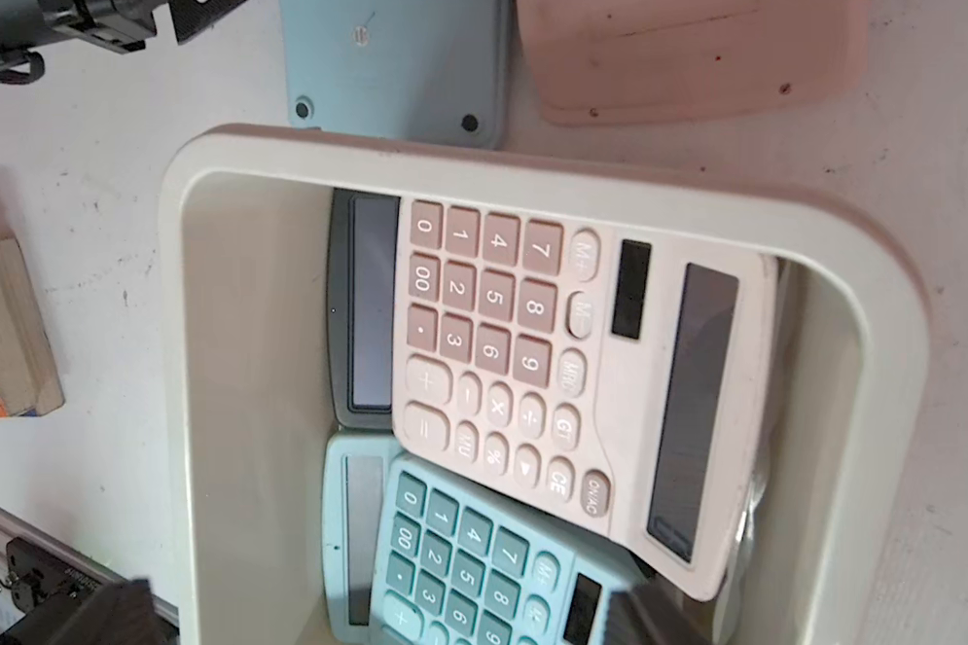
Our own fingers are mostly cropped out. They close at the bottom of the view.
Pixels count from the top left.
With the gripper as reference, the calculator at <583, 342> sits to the right.
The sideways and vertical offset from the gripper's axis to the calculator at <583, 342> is 69 millimeters right and 49 millimeters down.
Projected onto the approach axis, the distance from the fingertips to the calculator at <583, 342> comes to 142 millimeters.
